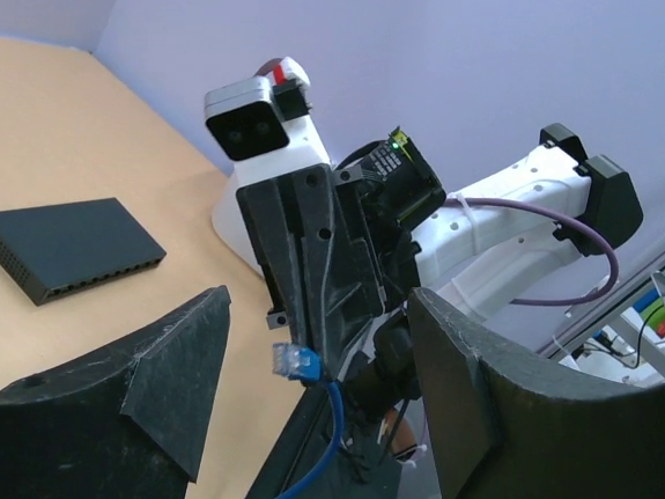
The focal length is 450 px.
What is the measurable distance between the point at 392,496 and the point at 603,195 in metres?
0.398

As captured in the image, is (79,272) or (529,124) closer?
(79,272)

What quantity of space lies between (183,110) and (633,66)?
0.768 metres

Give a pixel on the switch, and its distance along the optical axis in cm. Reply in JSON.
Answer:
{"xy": [67, 244], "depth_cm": 44.5}

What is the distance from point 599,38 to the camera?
67.4 centimetres

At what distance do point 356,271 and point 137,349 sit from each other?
194 millimetres

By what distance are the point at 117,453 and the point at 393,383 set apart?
517 mm

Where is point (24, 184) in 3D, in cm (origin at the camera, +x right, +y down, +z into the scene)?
(-34.1, -7.2, 49.9)

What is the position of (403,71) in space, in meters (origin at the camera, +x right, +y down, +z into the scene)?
(0.119, -0.299, 0.754)

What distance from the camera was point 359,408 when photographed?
1.928ft

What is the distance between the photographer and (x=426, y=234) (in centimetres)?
40.0

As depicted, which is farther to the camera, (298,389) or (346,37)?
(346,37)

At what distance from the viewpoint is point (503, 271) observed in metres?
0.491

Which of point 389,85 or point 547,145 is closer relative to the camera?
point 547,145

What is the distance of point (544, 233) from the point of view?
1.532ft

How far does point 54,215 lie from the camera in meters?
0.458

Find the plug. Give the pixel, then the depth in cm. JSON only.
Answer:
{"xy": [290, 360], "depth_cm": 17.9}

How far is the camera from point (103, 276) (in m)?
0.460

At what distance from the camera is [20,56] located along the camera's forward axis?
68.1cm
